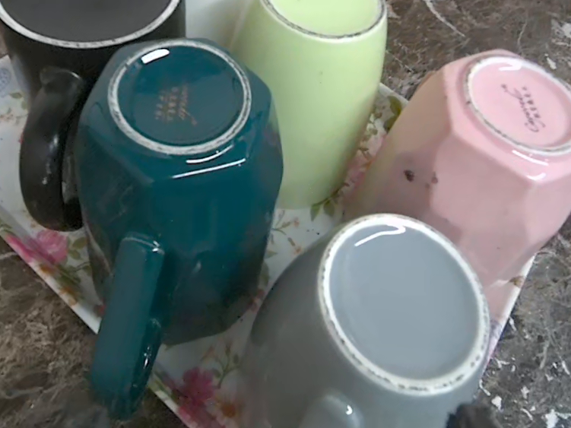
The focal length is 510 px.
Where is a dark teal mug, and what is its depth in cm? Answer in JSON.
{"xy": [178, 145], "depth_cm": 15.7}
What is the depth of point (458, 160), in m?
0.187
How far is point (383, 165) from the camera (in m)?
0.228
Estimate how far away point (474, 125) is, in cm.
18.5
